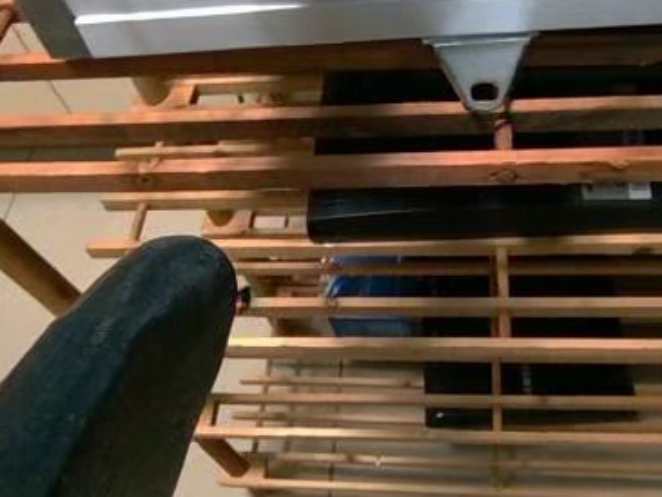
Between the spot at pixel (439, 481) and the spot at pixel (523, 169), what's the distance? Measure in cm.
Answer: Approximately 63 cm.
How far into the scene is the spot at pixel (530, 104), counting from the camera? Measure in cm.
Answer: That's 29 cm.
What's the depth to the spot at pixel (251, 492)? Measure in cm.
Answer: The camera is 88 cm from the spot at pixel (251, 492).
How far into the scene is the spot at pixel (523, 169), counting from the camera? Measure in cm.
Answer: The depth is 28 cm.
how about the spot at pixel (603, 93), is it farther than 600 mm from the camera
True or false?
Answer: false
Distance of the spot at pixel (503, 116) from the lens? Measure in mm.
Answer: Depth: 297 mm.
